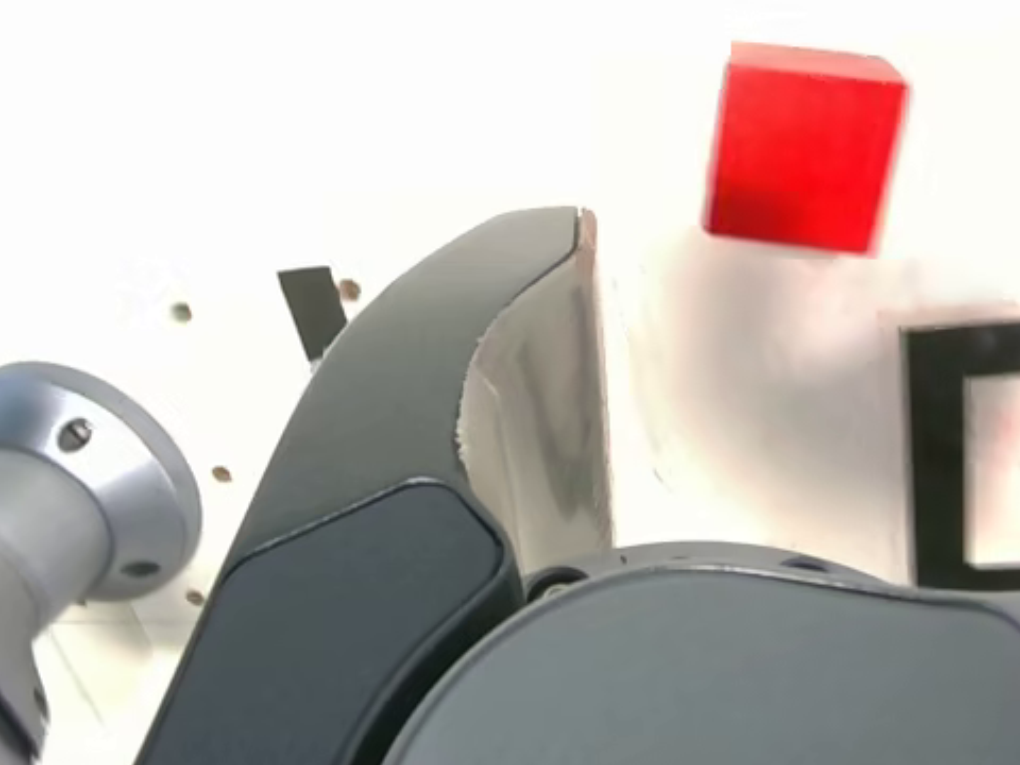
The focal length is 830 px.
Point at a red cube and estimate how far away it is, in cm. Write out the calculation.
Pixel: (810, 122)
Edges: (717, 134), (892, 159)
Apparent span = √((892 - 717)² + (159 - 134)²) = 177 px
Actual span ≈ 3.8 cm
Depth = focal length · actual span / apparent span = 830 · 3.8 / 177 = 17.8 cm
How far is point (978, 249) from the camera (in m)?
0.229
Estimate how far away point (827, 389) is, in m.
0.254
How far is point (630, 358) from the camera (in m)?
0.261
